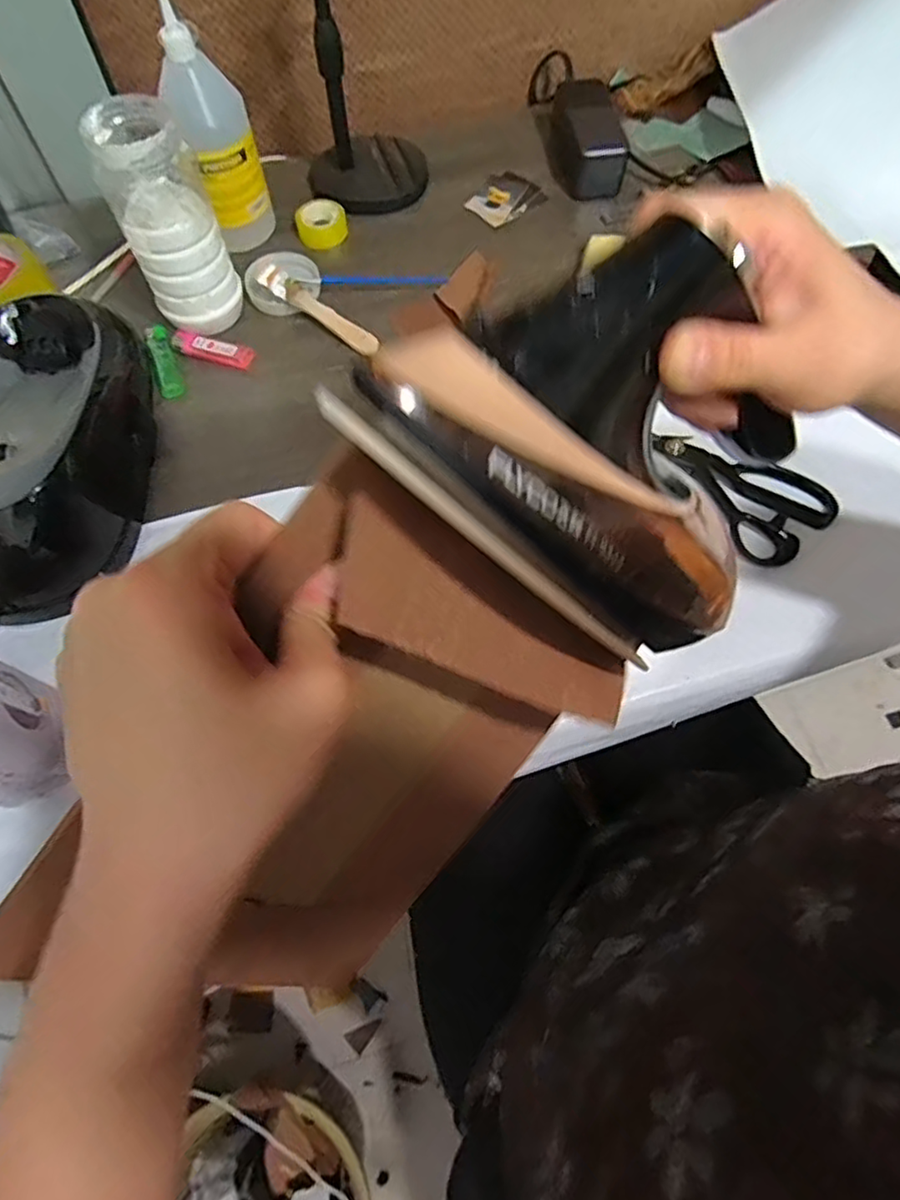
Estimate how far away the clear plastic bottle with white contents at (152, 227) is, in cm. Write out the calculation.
Edges: (111, 96), (224, 332)
Real size across the view: about 21.9 cm
Size in pixels = sqrt((224 - 111)^2 + (332 - 96)^2) = 262 px
Focal length: about 630 px
Distance = focal length * real size / size in pixels = 630 * 21.9 / 262 = 52.7 cm
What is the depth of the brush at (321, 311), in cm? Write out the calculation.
Edges: (260, 271), (375, 353)
Real size across the view: about 13.3 cm
Size in pixels = sqrt((375 - 260)^2 + (353 - 271)^2) = 141 px
Distance = focal length * real size / size in pixels = 630 * 13.3 / 141 = 59.4 cm
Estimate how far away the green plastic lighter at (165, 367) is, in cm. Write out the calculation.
Edges: (154, 325), (175, 400)
Real size across the view: about 7.2 cm
Size in pixels = sqrt((175 - 154)^2 + (400 - 325)^2) = 78 px
Distance = focal length * real size / size in pixels = 630 * 7.2 / 78 = 58.2 cm
